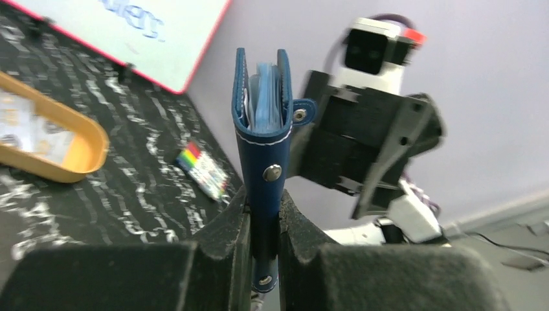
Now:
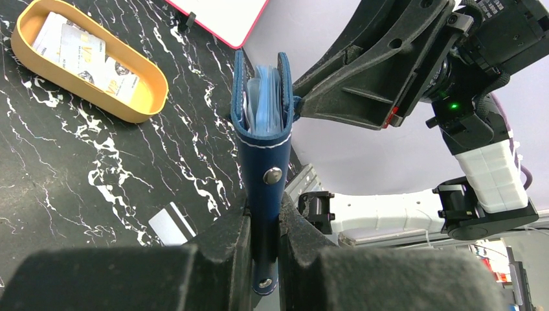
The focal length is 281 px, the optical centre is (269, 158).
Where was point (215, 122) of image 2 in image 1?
[160, 169]
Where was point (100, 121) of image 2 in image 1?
[31, 185]
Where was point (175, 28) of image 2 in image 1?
[113, 79]
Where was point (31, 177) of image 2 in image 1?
out of view
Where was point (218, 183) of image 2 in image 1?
[168, 232]
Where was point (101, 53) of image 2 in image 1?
[29, 113]
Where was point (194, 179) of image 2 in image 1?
[142, 233]
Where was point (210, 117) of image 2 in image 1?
[155, 165]
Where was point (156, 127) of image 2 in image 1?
[96, 183]
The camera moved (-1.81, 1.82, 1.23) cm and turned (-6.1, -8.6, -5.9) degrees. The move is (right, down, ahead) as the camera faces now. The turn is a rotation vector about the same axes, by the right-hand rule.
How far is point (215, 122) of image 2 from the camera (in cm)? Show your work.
In image 1: (160, 169)
Lens distortion: small
With the camera's turn undone = (160, 169) rotated by (6.1, 8.6, 5.9) degrees = (207, 131)
Disparity in y = 131 - 122 = 9 px, too small to triangulate
Estimated depth ~ 59.1 cm
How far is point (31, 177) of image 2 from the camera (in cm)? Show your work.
In image 1: out of view, so can't triangulate
Estimated depth ~ 31.2 cm
